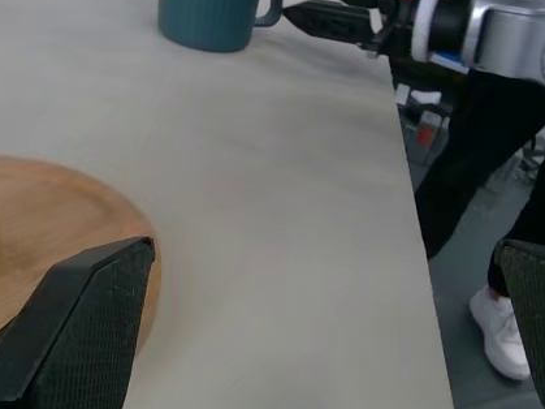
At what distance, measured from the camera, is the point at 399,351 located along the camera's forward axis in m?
0.204

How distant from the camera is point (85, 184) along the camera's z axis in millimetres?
222

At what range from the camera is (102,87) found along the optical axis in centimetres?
32.7

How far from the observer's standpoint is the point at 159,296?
0.190 m

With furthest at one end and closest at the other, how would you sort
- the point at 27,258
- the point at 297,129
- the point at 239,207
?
the point at 297,129 → the point at 239,207 → the point at 27,258

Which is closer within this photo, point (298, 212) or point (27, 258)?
point (27, 258)

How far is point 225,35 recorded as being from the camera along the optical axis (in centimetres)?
40.1

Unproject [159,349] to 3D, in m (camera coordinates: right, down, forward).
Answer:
(-0.040, 0.051, 0.180)

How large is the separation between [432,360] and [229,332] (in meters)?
0.083

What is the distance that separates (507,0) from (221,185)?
0.812ft

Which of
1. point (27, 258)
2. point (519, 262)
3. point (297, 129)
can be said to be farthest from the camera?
point (297, 129)

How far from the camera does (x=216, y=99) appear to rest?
1.147 ft

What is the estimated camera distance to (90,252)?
87mm

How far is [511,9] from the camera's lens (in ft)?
1.148

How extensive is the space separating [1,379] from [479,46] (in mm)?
386

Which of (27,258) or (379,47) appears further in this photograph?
(379,47)

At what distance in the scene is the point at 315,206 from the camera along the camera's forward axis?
10.79 inches

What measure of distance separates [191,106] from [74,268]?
0.879 feet

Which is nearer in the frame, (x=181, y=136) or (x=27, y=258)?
(x=27, y=258)

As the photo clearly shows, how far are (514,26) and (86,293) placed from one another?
0.367m

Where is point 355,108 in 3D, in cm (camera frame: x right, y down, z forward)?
(6.2, -7.1, 38.1)

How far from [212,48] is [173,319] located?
0.270 metres

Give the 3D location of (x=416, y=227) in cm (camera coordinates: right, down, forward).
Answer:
(7.9, 1.3, 28.1)
